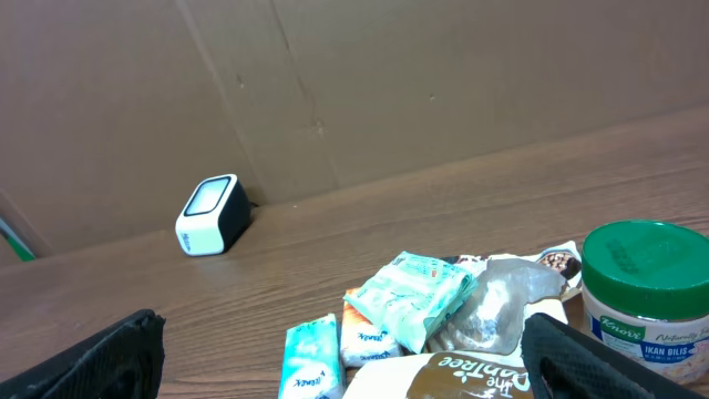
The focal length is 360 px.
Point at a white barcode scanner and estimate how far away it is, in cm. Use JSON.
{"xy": [213, 216], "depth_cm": 55.5}
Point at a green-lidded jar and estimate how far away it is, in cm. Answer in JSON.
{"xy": [645, 294], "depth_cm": 19.6}
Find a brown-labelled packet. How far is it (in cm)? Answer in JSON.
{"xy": [465, 375], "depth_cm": 19.6}
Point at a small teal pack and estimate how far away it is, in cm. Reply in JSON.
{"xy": [308, 355], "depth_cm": 30.0}
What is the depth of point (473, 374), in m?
0.195
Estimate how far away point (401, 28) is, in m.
0.524
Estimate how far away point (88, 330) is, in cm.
49.2
